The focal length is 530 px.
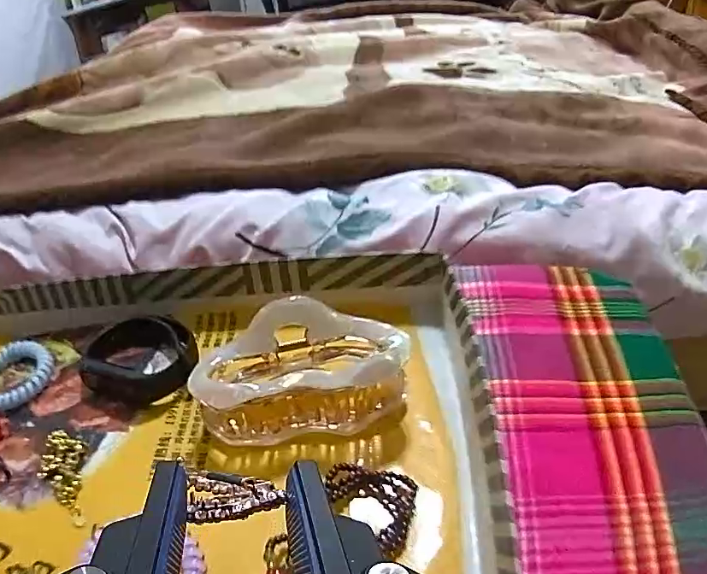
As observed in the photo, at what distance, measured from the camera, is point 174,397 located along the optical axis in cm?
23.6

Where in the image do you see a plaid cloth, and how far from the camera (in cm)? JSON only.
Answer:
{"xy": [603, 422], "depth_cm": 21.7}

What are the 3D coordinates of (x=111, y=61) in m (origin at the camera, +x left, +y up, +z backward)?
(0.456, 0.470, -0.911)

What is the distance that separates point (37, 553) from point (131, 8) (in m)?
2.578

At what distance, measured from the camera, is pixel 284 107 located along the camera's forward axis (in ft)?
2.427

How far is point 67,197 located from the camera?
54.4 centimetres

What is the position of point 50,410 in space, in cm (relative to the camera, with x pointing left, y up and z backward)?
(15.2, -6.2, -23.0)

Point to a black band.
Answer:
(138,358)

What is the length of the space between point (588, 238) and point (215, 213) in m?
0.354

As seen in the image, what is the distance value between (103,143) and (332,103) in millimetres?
331

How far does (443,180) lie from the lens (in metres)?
0.504

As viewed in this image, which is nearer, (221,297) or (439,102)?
(221,297)

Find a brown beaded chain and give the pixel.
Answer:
(236,494)

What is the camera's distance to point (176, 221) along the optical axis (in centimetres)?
49.4

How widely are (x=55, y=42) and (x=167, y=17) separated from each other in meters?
0.775

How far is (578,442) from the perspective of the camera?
0.688 feet

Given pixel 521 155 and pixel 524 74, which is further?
pixel 524 74

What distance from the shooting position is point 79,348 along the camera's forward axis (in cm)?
27.1

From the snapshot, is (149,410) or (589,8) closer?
(149,410)

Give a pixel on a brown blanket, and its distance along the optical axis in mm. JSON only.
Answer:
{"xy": [364, 106], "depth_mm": 710}

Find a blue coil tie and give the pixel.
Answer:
(14,375)

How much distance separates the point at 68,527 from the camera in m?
0.175
